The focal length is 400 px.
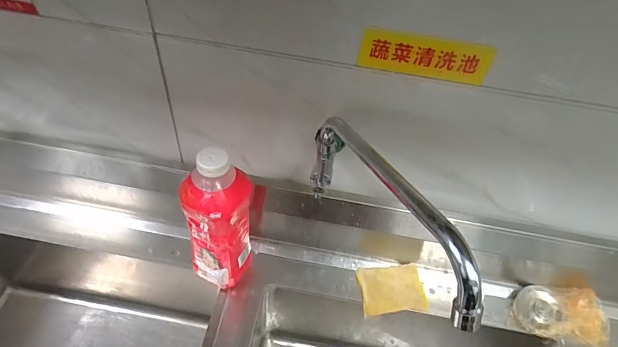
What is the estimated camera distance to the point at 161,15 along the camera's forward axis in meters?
0.466

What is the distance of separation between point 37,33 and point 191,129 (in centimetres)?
39.6

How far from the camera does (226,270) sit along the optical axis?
60.7 centimetres

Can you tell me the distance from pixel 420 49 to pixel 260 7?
210 mm

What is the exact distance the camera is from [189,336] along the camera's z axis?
0.817 metres

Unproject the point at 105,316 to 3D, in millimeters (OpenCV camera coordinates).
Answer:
(-427, 302, 831)

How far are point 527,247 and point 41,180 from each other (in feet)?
3.171

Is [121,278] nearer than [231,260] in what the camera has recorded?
No

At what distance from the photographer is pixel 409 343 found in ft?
2.613

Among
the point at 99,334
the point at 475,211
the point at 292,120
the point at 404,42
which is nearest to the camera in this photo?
the point at 404,42

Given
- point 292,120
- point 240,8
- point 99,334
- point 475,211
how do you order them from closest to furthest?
point 240,8, point 292,120, point 475,211, point 99,334

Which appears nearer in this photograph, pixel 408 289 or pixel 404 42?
pixel 404 42

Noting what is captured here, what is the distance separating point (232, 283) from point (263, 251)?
93 millimetres

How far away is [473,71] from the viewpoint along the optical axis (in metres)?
0.459

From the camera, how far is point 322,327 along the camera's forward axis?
2.535 ft

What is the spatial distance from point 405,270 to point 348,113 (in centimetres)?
31.0

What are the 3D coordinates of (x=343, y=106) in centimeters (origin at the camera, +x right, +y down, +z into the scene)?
(4.8, -9.3, 55.2)

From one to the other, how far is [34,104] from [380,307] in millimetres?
754

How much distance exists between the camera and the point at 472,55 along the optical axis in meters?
0.448

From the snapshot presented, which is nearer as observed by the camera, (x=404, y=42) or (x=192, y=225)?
(x=404, y=42)

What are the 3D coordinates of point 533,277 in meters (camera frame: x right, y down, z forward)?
(0.404, 0.186, 0.710)

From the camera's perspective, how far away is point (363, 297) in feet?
2.158

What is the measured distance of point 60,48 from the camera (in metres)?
0.787
